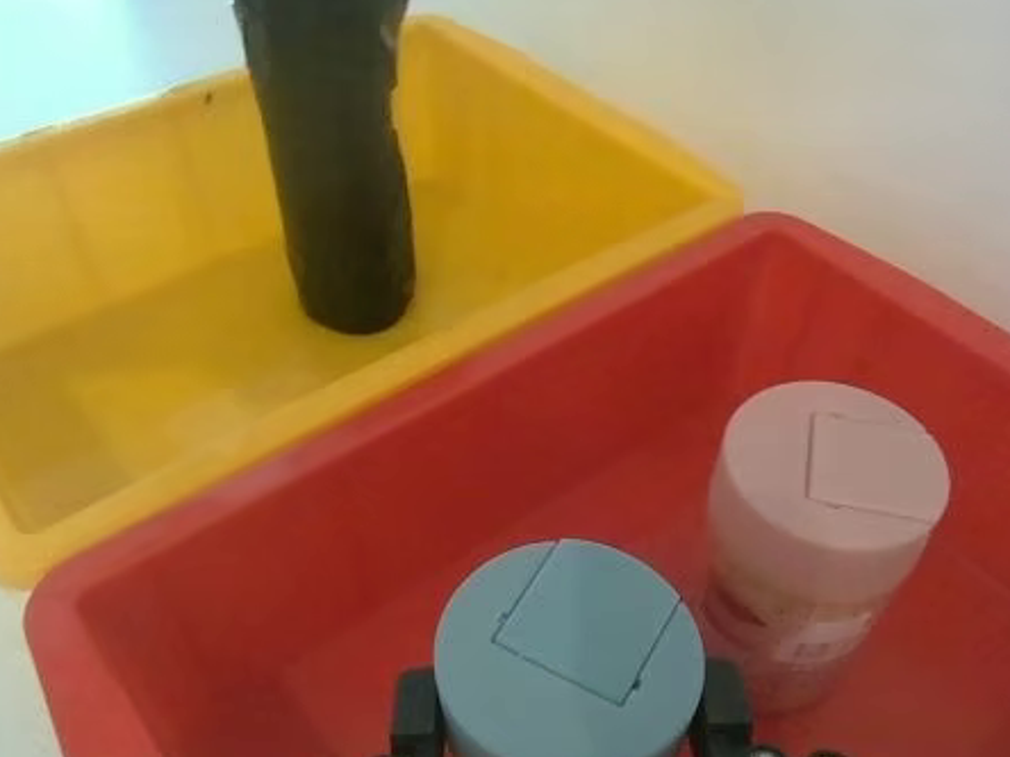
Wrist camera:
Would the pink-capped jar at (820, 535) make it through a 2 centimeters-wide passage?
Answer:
no
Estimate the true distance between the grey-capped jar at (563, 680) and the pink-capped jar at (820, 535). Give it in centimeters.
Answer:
roughly 5.6 centimeters
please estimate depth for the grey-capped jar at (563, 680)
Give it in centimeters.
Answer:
roughly 14.7 centimeters
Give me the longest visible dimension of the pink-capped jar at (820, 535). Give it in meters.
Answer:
roughly 0.062 meters
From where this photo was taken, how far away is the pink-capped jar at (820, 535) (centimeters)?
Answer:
roughly 16.5 centimeters
